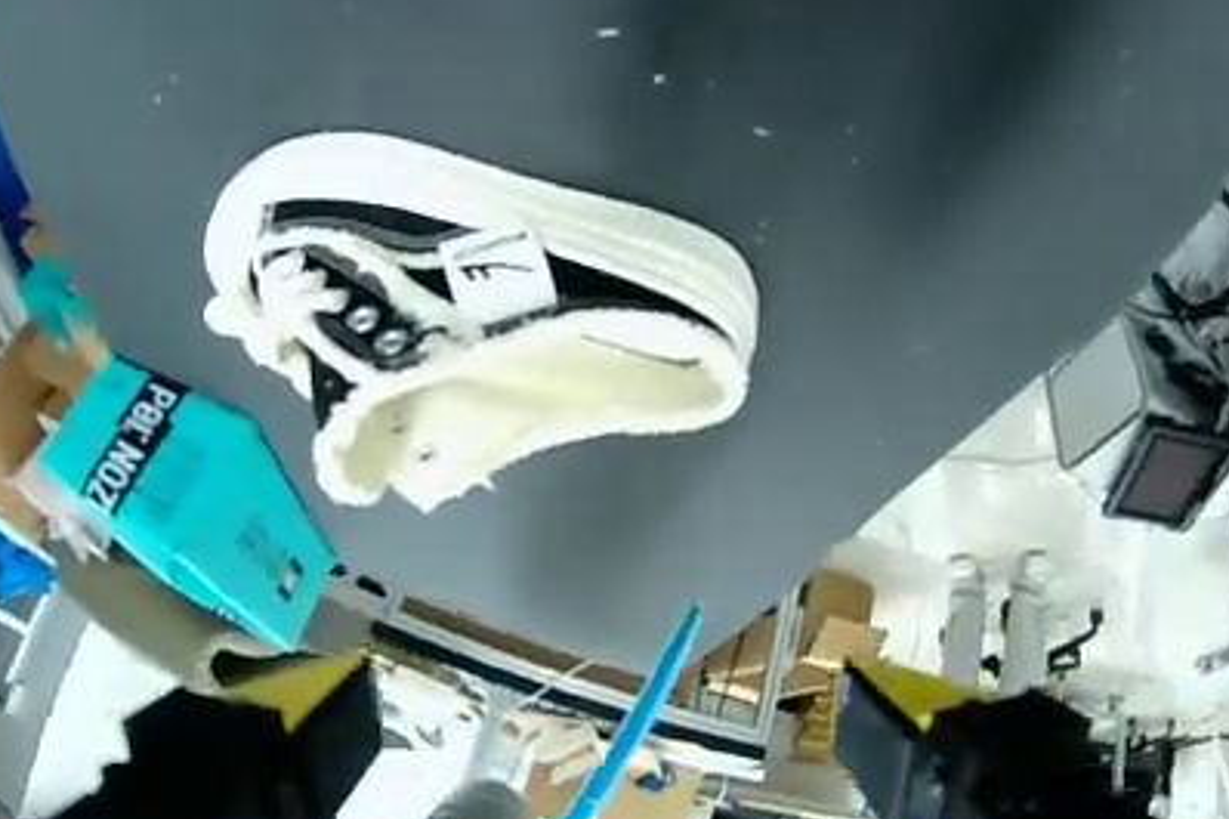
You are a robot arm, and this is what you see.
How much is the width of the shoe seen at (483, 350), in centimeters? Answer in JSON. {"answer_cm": 14.3}
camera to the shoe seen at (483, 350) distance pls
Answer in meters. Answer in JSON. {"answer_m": 0.208}
